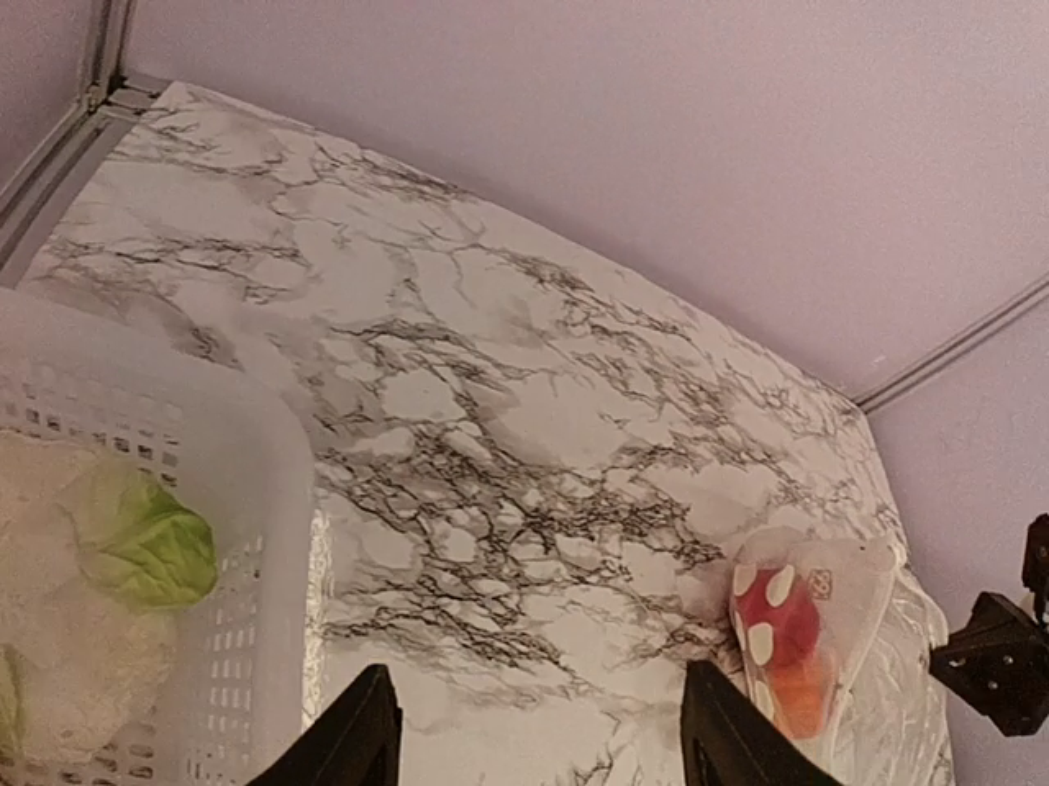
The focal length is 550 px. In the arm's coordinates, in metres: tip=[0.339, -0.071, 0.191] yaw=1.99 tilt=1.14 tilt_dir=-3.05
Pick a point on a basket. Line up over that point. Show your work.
Basket: at (82, 377)
Where the gripper would land: (315, 707)
Error right in the image ≈ -0.126 m
Error up in the image ≈ 0.084 m
Image right, in the arm's axes = (cos(yaw), sin(yaw)) = (cos(1.99), sin(1.99)) = (-0.407, 0.913)
Image up, in the arm's axes = (-sin(yaw), cos(yaw)) = (-0.913, -0.407)
Move = error right · image right + error up · image up = -0.126 · (-0.407, 0.913) + 0.084 · (-0.913, -0.407) = (-0.025, -0.149) m
New position = tip + move = (0.339, -0.071) + (-0.025, -0.149) = (0.314, -0.220) m
Length of the move = √((-0.025)² + (-0.149)²) = 0.151 m
Lined up already (within 0.02 m)? 0.151 ≥ 0.02, so no
